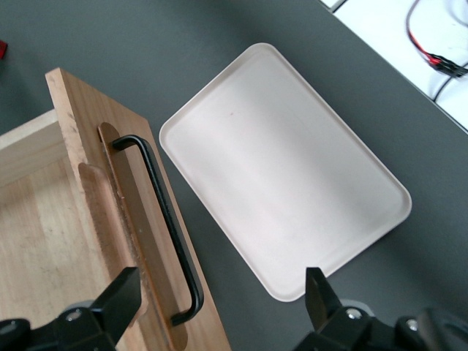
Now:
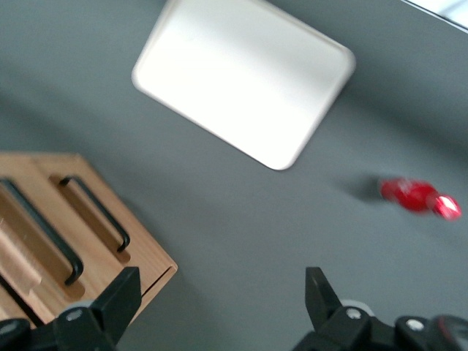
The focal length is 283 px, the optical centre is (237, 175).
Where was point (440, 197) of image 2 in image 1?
out of view
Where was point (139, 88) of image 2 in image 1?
[159, 143]
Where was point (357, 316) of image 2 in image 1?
on the gripper
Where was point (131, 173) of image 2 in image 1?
hidden
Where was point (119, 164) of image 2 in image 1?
hidden
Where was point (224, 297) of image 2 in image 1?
out of view
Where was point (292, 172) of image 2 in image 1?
[294, 308]
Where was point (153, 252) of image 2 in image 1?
hidden
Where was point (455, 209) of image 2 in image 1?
out of view
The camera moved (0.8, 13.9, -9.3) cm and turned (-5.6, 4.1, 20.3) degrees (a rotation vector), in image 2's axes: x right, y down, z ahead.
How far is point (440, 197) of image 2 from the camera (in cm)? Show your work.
Match in image 1: out of view, so can't triangulate
Depth by eye: about 37.6 cm
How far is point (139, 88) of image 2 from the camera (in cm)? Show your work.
Match in image 1: (159, 143)
Lens distortion: small
Without the rotation = (159, 143) rotated by (5.6, -4.1, -20.3) degrees = (125, 148)
Disparity in y = 148 - 88 = 60 px
Pixels from centre = 148 - 175 = -27 px
Depth = (focal length * move down - pixels from centre * move ahead) / disparity = (283 * 13.9 - (-27) * (-9.3)) / 60 = (3933.7 - 251.1) / 60 = 3682.6 / 60 = 61.4 cm
